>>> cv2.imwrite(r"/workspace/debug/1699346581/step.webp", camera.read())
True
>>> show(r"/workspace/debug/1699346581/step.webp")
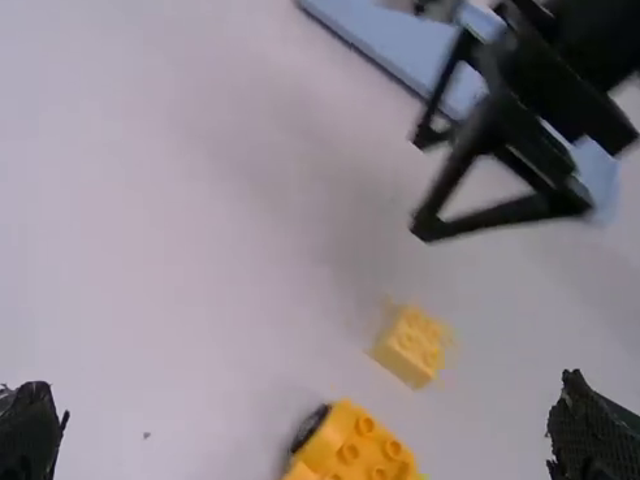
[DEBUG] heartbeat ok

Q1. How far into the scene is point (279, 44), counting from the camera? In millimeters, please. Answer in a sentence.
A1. Its depth is about 445 mm.

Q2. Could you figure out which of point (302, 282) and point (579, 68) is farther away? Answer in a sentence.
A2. It would be point (302, 282).

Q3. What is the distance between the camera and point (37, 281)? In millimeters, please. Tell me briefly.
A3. Close to 236 mm.

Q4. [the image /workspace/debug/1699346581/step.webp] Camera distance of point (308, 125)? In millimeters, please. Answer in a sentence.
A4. The depth is 394 mm.

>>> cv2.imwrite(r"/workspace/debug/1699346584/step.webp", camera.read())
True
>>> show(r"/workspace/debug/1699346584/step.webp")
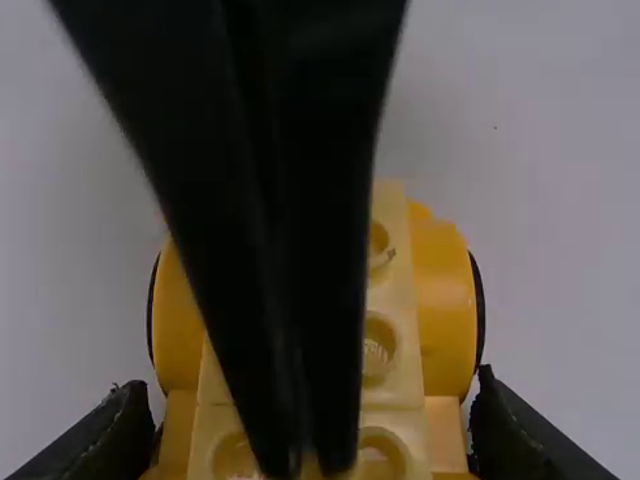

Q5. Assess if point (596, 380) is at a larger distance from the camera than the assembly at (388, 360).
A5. yes

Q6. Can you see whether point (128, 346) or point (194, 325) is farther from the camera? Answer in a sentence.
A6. Point (128, 346) sits farther back.

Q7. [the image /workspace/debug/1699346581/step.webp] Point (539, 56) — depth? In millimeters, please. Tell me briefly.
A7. Roughly 201 mm.

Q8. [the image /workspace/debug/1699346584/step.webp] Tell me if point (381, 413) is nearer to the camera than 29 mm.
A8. no

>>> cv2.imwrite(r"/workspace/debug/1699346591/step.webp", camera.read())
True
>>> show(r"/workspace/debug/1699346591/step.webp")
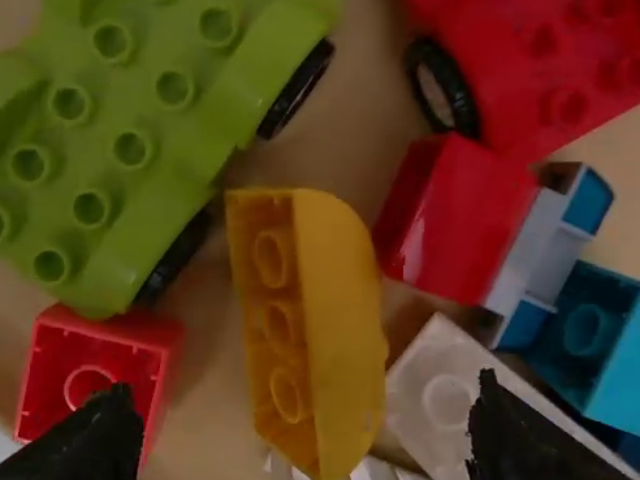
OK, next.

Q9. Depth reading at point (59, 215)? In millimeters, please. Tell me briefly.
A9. Roughly 115 mm.

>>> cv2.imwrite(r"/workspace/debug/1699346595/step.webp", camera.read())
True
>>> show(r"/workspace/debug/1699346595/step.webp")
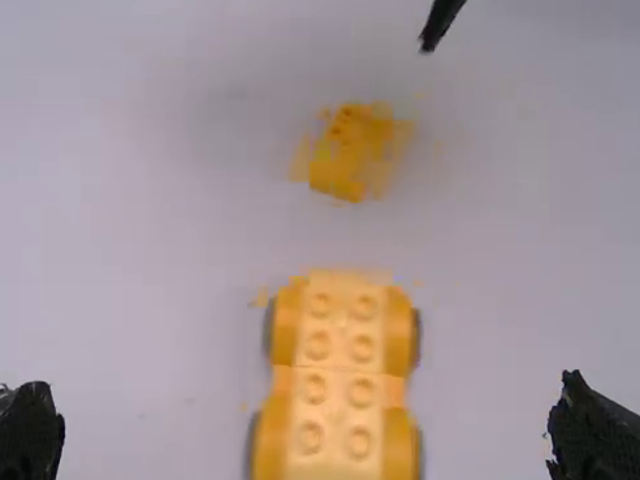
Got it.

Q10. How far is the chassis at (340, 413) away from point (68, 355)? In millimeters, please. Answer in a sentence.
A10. They're about 129 mm apart.

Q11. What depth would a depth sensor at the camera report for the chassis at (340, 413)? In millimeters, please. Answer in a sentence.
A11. It's about 170 mm away.

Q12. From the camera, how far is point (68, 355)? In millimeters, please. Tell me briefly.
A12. Around 222 mm.

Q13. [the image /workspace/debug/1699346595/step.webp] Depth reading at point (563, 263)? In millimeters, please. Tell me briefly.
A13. Estimated at 248 mm.

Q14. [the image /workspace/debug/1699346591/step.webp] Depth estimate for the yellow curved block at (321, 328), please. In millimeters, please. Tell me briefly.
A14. Maybe 102 mm.

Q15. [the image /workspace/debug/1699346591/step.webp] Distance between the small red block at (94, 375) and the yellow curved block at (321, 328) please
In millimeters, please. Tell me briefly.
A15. Around 60 mm, point to point.

